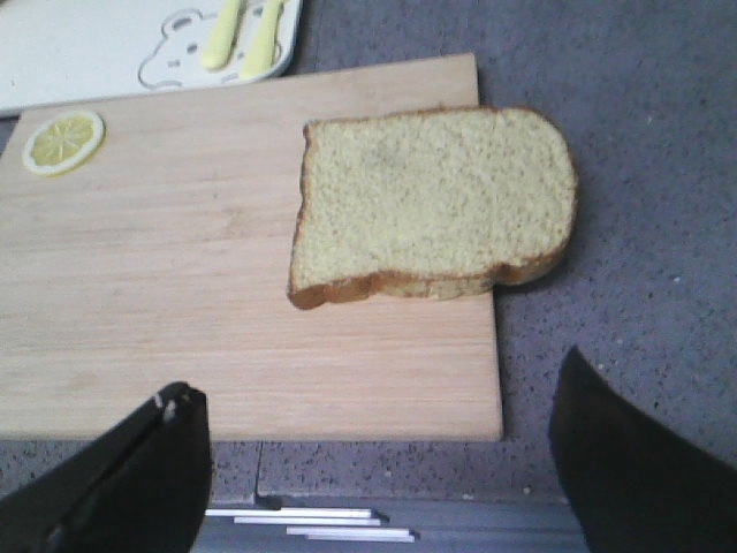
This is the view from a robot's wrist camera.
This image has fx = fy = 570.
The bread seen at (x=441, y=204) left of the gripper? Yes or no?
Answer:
No
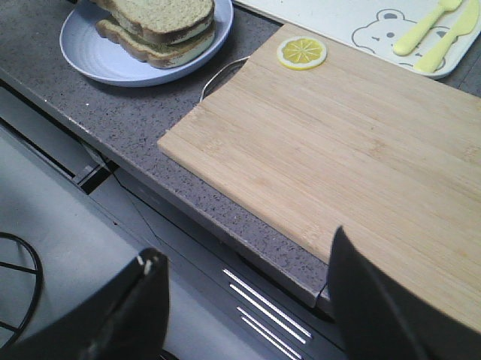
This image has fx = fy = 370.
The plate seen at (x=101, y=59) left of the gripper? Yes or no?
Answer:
Yes
